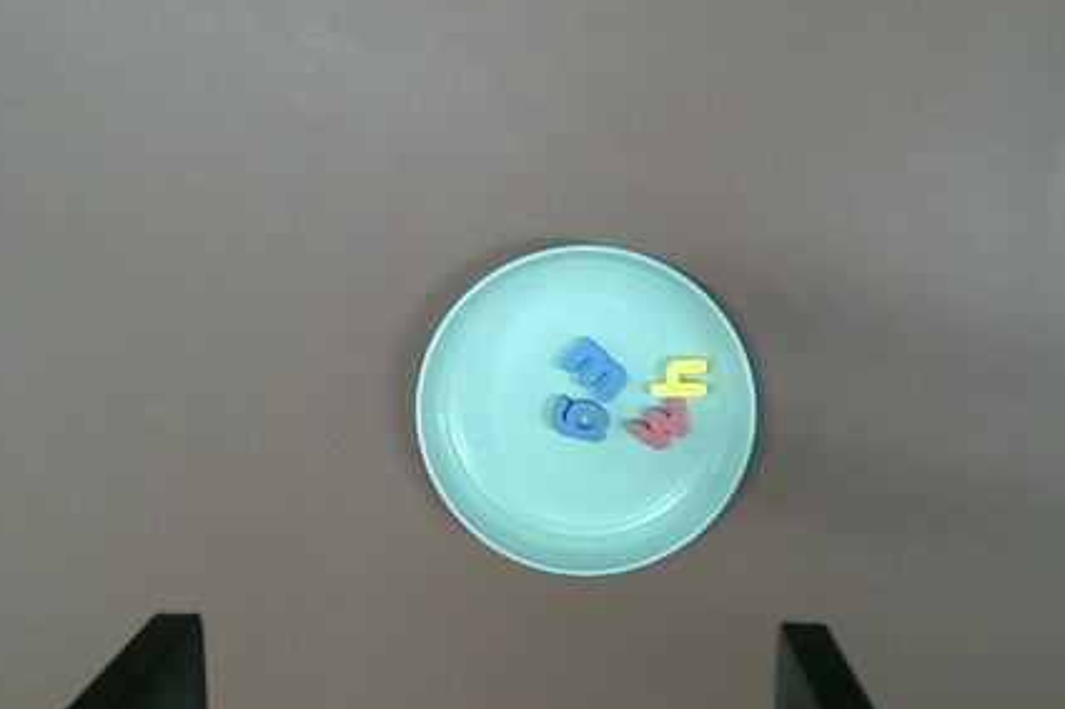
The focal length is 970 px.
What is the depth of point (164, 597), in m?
0.617
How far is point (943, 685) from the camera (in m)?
0.621
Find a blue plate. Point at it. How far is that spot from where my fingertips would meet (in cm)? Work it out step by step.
Where the fingertips would meet: at (493, 670), depth ≈ 16.4 cm
Blue plate: at (514, 394), depth ≈ 59.3 cm
Ahead = object depth − fingertip depth = 59.3 − 16.4 = 42.9 cm
Right of the fingertips ≈ -1.3 cm
Down from the fingertips ≈ -0.7 cm
Distance = √(ahead² + right² + down²) = √(42.9² + (-1.3)² + (-0.7)²) = 42.9 cm
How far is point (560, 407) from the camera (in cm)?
58.8
